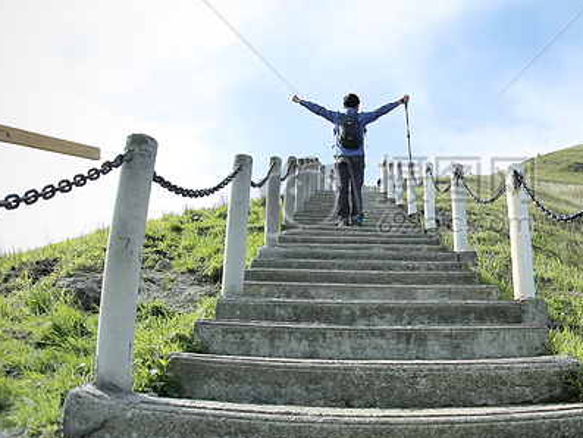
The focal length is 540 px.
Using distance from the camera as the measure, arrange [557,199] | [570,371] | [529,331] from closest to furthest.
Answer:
[570,371] → [529,331] → [557,199]

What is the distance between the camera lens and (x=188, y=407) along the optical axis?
298 centimetres

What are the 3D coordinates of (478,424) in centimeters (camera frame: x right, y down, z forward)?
(95, 104, 262)

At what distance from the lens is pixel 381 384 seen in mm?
3319

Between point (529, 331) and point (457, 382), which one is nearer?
point (457, 382)

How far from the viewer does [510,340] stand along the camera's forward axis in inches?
154

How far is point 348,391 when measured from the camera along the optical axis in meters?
3.36

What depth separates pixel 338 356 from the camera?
4.01 m

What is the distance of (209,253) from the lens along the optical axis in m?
6.86

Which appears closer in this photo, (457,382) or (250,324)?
(457,382)

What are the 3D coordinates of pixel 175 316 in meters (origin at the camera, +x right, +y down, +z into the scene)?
(-0.95, 0.85, 5.03)

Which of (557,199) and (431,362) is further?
(557,199)

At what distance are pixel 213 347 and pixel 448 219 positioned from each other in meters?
7.18

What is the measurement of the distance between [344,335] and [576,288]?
284 centimetres

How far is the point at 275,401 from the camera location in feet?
11.5

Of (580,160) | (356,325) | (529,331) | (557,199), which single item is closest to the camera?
(529,331)

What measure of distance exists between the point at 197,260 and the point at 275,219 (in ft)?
4.56

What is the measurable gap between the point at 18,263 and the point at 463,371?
473cm

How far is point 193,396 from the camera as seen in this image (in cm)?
369

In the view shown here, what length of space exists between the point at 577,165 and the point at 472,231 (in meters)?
35.3

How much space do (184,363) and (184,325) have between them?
744 mm

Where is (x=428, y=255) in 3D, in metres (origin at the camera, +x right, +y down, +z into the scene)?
(1.82, 0.49, 6.84)

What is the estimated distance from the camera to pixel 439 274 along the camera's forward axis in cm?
586
